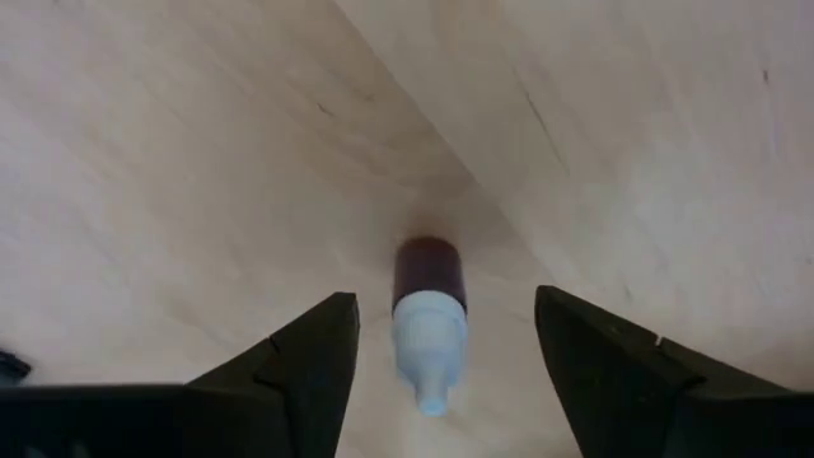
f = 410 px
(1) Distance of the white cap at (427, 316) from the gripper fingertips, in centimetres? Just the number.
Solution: 1.5
